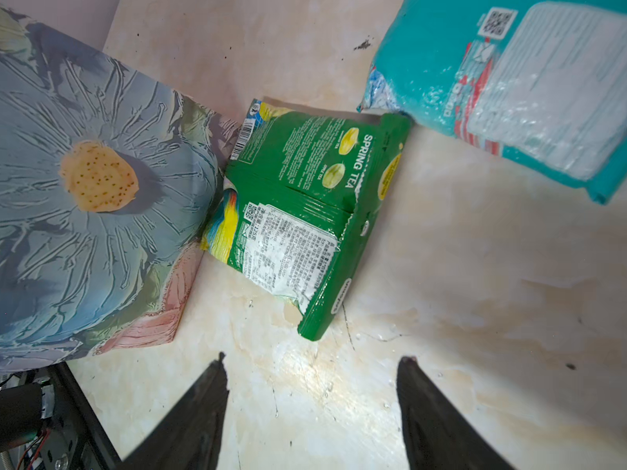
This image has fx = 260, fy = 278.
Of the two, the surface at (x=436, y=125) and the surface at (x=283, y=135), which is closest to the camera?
surface at (x=436, y=125)

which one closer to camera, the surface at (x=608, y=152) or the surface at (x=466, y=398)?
surface at (x=608, y=152)

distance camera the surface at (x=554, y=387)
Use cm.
12.3

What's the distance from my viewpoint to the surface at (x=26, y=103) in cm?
11.4

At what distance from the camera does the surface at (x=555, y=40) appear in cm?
11.3

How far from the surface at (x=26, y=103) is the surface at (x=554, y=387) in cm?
26.6

